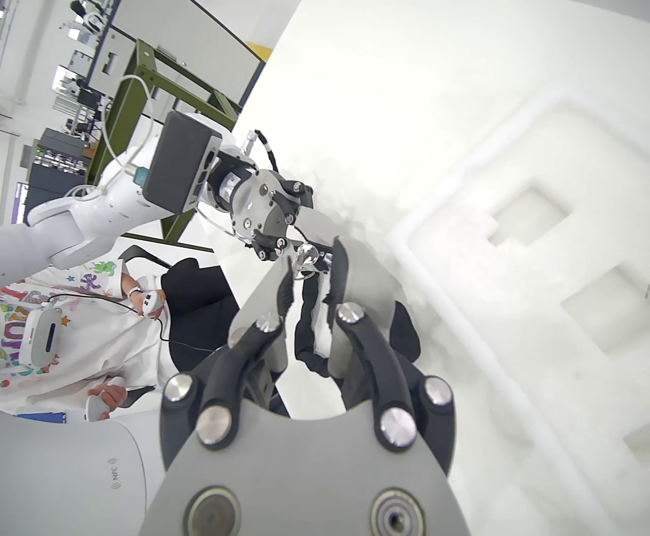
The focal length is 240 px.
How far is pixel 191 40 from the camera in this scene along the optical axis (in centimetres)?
155.6

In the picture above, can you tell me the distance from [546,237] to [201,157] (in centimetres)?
27.0

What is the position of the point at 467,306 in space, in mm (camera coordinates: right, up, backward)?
(136, -43, -210)

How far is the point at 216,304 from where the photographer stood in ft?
2.625

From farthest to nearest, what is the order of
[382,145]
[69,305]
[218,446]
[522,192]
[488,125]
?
[69,305], [382,145], [488,125], [522,192], [218,446]

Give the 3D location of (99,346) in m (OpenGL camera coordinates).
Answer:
(-0.633, -0.262, -0.693)

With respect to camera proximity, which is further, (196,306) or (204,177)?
(196,306)

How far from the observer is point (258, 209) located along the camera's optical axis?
25.0cm

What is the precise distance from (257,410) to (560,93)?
1.007 feet

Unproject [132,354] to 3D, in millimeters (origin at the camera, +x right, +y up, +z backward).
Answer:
(-558, -295, -728)

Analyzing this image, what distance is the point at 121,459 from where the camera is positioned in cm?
31.0

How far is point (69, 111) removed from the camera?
3.302 m

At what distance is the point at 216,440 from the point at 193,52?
227.1 cm

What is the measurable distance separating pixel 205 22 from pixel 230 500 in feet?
7.562

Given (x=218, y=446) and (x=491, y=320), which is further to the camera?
(x=491, y=320)

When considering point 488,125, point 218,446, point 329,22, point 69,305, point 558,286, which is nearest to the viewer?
point 218,446

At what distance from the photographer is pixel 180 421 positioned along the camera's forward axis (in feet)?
0.204

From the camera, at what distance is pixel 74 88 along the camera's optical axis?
320.8 cm

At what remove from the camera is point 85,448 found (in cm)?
29.5

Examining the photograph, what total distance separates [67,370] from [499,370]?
993mm

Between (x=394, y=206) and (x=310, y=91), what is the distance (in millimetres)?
284

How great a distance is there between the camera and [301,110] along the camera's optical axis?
432 mm

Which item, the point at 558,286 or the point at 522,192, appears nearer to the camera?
the point at 558,286
